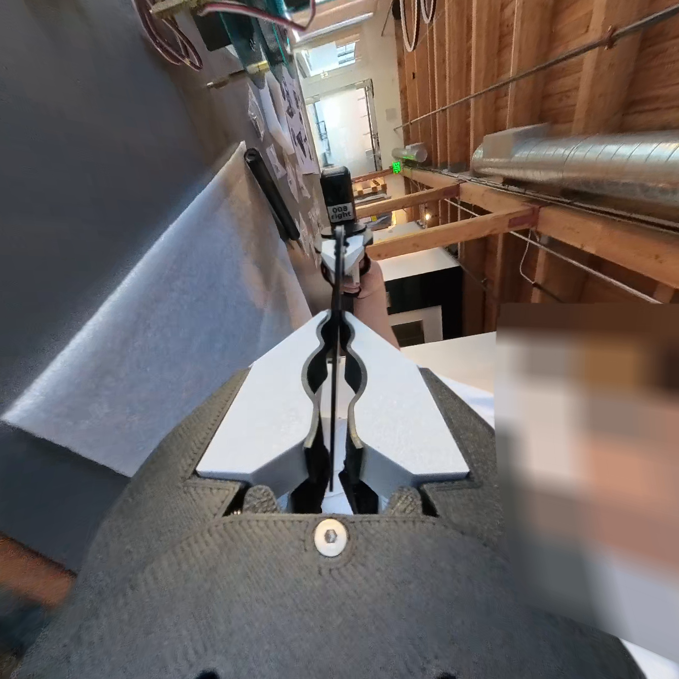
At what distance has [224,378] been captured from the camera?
181mm

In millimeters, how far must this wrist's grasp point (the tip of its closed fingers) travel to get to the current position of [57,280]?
111

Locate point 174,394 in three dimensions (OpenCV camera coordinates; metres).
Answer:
(-0.080, 0.027, 0.138)

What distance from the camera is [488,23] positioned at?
3.733m

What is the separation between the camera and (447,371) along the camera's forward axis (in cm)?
321.9

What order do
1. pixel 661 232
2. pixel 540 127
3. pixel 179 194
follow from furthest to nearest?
pixel 540 127 > pixel 661 232 > pixel 179 194

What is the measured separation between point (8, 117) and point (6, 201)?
0.031 metres

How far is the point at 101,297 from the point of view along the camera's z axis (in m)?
0.114

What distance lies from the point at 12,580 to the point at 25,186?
0.119 m

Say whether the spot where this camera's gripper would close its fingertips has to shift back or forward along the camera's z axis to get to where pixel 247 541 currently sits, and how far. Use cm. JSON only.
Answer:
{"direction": "back", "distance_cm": 10.3}

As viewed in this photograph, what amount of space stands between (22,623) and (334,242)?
0.417 meters

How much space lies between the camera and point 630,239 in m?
1.877

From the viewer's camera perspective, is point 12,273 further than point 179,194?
No

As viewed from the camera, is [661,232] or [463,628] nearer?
[463,628]

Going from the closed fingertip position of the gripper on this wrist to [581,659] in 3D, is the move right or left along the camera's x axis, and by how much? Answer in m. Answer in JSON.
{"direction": "right", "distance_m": 0.033}

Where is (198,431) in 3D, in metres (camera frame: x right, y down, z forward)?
(-0.037, 0.024, 0.075)

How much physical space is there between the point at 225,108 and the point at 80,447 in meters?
0.320

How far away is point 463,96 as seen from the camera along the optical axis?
4995mm

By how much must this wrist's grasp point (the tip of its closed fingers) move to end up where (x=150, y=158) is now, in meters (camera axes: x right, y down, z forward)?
(-0.104, -0.086, 0.005)

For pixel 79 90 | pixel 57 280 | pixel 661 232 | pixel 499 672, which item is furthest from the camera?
pixel 661 232

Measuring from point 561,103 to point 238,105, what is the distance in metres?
4.189

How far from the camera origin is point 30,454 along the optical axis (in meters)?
0.083

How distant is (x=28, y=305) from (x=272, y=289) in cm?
21.8

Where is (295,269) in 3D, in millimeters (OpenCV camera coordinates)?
(-66, -104, 423)

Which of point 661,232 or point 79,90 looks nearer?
point 79,90

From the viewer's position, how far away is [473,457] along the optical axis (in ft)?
0.222

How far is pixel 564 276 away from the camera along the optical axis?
10.059ft
